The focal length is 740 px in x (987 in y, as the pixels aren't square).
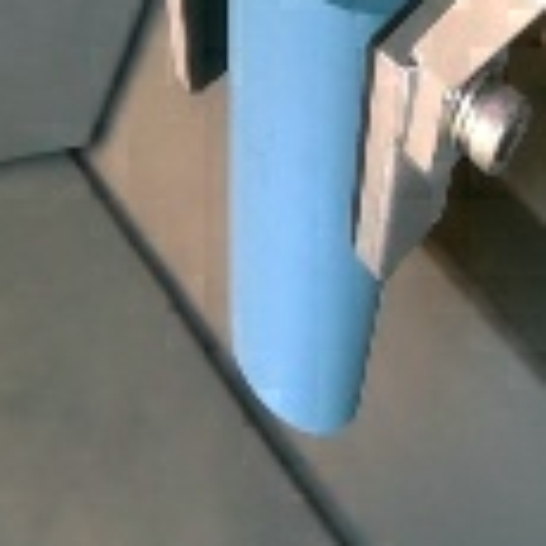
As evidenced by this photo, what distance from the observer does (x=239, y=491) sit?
36.2 centimetres

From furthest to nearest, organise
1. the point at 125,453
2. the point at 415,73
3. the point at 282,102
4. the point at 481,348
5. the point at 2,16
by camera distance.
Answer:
the point at 2,16 > the point at 125,453 > the point at 481,348 > the point at 282,102 > the point at 415,73

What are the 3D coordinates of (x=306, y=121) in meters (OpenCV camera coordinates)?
(0.006, -0.020, 0.129)

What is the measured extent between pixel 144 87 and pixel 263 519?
0.188 m

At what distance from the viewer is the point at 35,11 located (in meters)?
0.400

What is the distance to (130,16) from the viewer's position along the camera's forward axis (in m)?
0.404

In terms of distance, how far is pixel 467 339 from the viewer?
1.047 ft

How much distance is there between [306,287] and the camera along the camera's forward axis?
0.153 metres

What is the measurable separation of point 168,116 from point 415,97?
0.312 m

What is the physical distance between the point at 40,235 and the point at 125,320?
0.068 metres

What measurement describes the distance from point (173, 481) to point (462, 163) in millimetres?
179

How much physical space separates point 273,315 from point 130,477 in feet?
0.749

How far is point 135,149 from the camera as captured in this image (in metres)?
0.419

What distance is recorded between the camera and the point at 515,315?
275mm

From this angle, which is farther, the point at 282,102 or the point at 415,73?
the point at 282,102

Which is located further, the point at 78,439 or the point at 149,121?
the point at 149,121

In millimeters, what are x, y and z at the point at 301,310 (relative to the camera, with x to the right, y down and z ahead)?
(6, 6, 158)

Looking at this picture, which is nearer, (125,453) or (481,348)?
(481,348)

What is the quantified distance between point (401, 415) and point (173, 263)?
0.143m

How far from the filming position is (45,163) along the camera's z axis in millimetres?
441

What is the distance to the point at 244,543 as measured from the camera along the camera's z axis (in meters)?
0.353

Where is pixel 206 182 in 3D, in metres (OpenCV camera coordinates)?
(-0.035, -0.036, 0.392)

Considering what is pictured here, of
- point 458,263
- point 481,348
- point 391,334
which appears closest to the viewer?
point 458,263
